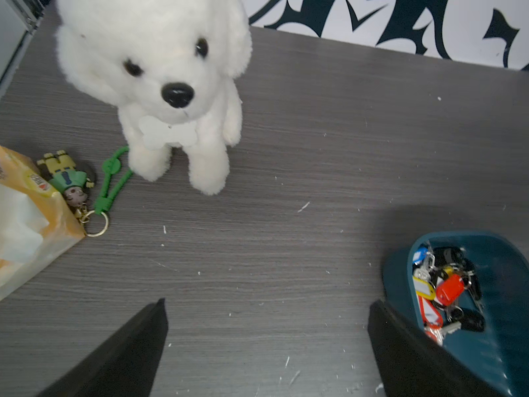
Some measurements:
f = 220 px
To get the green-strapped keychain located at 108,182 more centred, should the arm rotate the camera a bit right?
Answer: No
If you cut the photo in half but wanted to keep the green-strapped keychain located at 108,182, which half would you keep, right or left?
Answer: Left
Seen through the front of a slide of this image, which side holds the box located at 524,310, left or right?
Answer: Right
